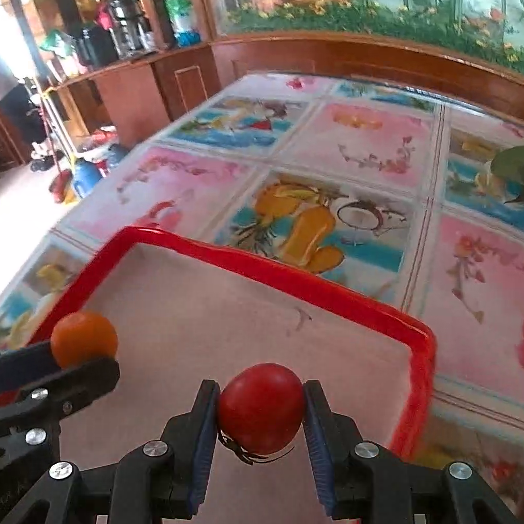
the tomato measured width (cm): 3.0
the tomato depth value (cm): 10.3
